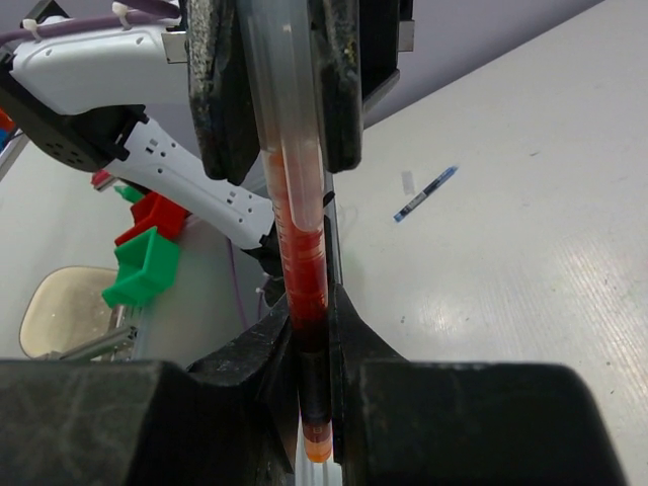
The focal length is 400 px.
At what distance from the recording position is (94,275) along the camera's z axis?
4.599 feet

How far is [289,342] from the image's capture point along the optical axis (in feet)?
0.32

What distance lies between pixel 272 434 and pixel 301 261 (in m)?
0.04

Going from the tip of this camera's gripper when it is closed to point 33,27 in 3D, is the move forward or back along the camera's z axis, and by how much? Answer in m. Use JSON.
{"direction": "forward", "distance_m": 0.158}

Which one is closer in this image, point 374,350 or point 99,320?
point 374,350

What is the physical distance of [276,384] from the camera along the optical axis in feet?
0.25

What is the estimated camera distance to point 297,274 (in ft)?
0.30

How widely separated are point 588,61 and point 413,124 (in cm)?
26.1

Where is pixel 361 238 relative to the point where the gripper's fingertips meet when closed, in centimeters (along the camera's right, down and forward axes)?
(5.3, -2.2, 47.7)

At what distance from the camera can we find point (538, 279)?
449mm

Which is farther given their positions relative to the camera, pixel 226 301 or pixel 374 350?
pixel 226 301

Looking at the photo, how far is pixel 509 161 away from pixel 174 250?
0.70 m

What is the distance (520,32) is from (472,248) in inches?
15.75

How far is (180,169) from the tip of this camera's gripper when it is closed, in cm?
34.3

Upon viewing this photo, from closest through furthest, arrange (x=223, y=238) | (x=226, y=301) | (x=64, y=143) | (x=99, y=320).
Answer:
1. (x=64, y=143)
2. (x=226, y=301)
3. (x=223, y=238)
4. (x=99, y=320)

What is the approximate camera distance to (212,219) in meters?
0.48

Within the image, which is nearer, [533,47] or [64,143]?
[64,143]

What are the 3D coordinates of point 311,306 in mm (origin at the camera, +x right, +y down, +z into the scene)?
(-5, 16, 98)

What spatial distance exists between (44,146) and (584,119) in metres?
0.62

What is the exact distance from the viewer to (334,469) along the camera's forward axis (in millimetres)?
471

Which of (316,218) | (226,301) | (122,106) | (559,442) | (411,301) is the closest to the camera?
(559,442)

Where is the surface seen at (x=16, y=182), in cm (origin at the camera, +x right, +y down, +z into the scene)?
(-165.9, -30.6, 206.9)

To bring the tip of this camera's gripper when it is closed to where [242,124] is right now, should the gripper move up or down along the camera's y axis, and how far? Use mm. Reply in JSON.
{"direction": "up", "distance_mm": 36}

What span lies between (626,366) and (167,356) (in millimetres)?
710

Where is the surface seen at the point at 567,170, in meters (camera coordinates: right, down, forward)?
(0.294, -0.088, 0.491)

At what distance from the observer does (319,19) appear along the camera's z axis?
5.3cm

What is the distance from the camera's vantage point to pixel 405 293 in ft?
1.76
